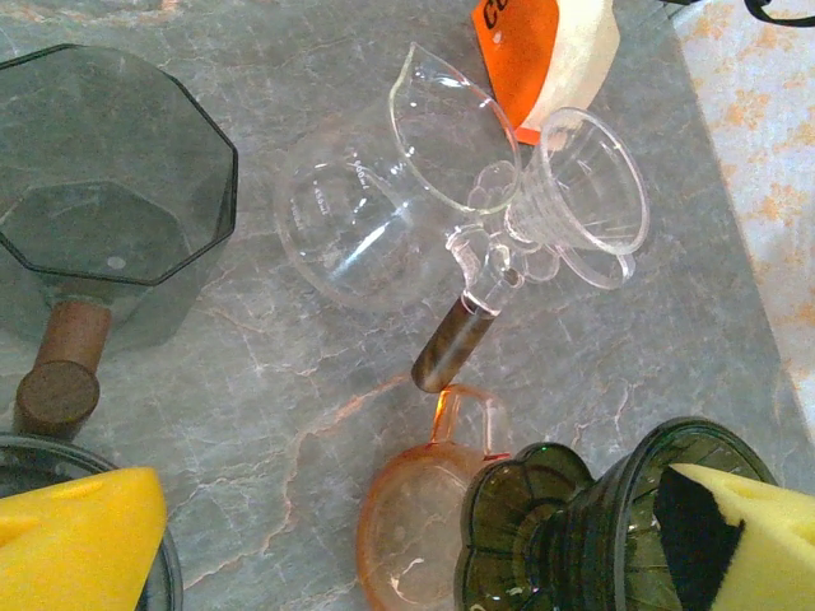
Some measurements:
Query: Should the gripper go up or down in the onboard camera view so it's aimed squarely at the orange cup at [414, 509]?
Result: down
Query: Is the smoky octagonal pot at [115, 191] leftwards compared to the claw?
Result: Yes.
Query: What distance along the pointing axis separates the jaws from the green dripper at [611, 522]? Answer in metres. A rough figure will do. Digits only.
Result: 0.03
